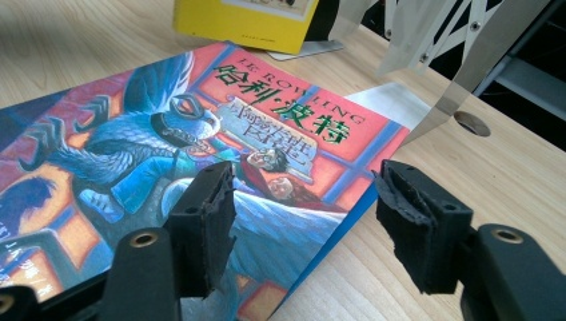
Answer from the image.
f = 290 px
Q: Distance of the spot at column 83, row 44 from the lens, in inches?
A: 10.9 inches
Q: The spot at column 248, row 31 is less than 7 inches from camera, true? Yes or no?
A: No
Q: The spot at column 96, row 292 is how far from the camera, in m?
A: 0.063 metres
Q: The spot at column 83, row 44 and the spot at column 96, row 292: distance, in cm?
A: 29.8 centimetres
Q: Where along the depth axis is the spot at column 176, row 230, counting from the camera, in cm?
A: 6.8 centimetres
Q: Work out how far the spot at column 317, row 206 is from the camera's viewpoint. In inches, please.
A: 5.6 inches
